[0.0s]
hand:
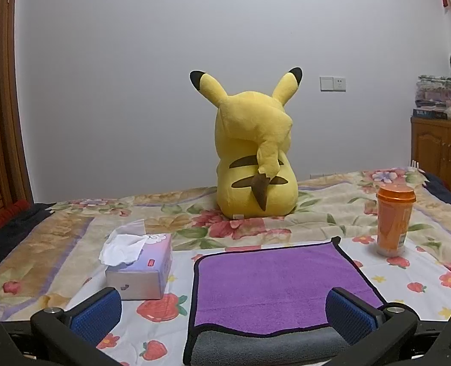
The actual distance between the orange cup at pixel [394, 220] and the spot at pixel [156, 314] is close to 46.1 centimeters.
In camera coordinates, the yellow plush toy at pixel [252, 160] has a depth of 87.2 centimeters.
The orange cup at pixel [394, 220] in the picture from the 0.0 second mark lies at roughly 54.8 centimeters from the camera.
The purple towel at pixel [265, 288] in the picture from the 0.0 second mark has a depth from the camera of 49.3 centimeters.
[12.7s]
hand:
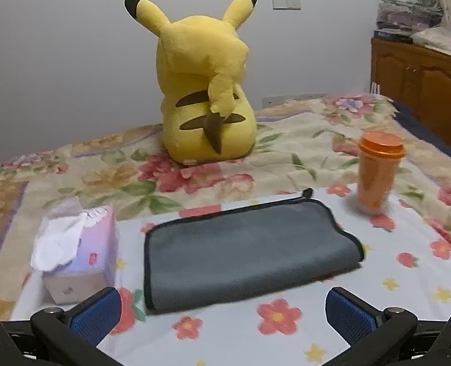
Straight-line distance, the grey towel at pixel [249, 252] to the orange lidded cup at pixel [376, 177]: 24.8 centimeters.
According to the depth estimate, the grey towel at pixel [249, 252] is 44.3 centimeters from the camera.
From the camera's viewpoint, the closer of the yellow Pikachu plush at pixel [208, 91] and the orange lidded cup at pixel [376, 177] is the orange lidded cup.
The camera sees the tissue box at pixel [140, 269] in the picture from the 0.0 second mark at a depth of 47.6 centimeters.
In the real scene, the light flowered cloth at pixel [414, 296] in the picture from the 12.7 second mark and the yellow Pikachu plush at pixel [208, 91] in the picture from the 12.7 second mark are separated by 59.1 centimeters, point to point.
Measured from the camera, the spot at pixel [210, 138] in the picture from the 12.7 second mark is 71.7 centimeters away.
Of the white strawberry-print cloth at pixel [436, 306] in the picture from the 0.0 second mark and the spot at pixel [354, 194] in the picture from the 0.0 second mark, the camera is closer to the white strawberry-print cloth at pixel [436, 306] in the picture from the 0.0 second mark.
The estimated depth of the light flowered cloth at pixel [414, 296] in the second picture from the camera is 35.3 centimeters.
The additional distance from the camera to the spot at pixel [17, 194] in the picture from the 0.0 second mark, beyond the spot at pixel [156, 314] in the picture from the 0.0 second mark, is 44.1 centimeters.
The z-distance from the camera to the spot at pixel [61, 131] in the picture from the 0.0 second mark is 178.9 centimeters.
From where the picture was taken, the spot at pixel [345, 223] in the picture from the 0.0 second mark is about 79.7 centimeters away.
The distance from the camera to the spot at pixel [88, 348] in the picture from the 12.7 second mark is 6.8 centimeters.
